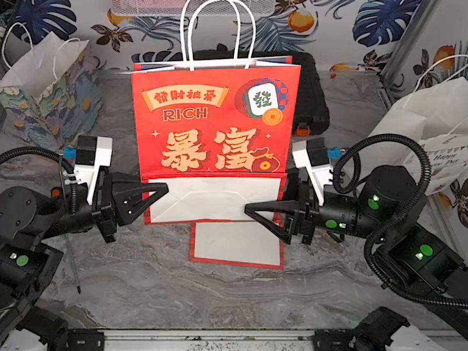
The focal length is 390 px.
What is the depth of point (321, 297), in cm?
83.5
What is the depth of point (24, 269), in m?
0.532
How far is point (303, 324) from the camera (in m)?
0.800
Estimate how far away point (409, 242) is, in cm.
53.7
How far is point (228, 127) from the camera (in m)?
0.533
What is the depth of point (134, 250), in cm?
89.5
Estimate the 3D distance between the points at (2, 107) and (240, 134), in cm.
59.4
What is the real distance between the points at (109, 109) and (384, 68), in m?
0.871
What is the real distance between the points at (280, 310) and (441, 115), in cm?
60.4
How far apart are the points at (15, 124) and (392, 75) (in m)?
1.103
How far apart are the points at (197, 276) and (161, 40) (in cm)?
67.1
